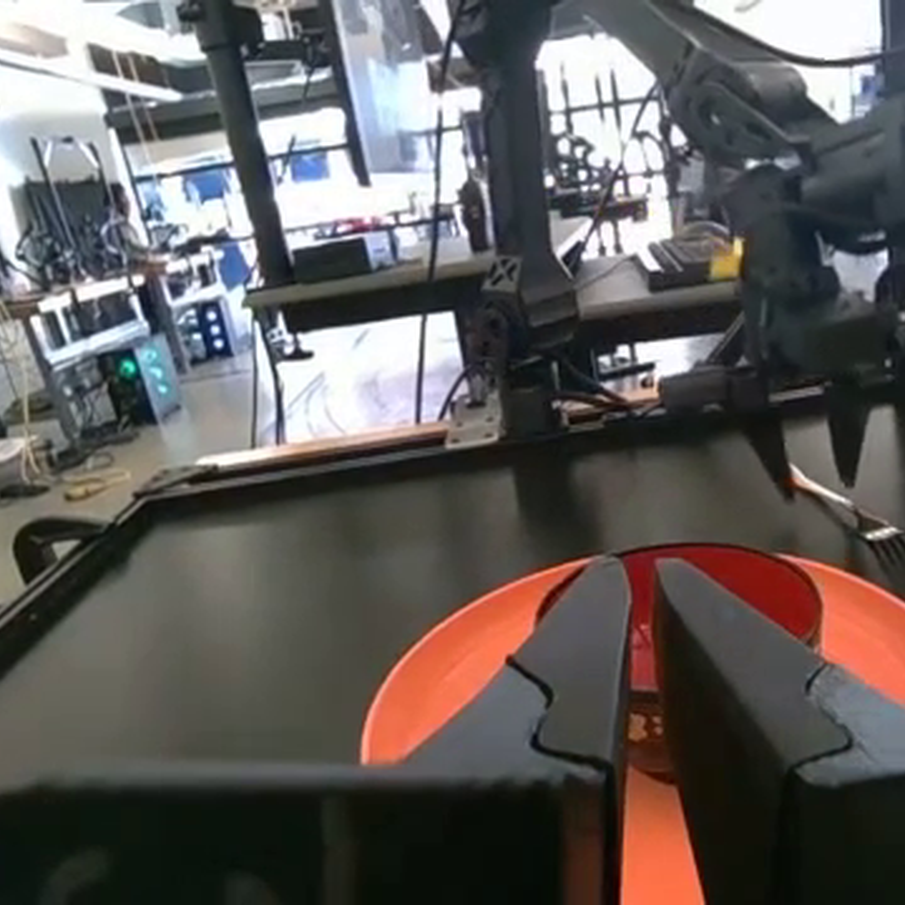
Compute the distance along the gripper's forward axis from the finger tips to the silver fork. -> The remaining forward travel before the fingers are even with the silver fork is 37.1 cm.
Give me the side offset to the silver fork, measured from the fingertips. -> For the fingers to line up with the silver fork, the hand should shift 18.4 cm to the right.
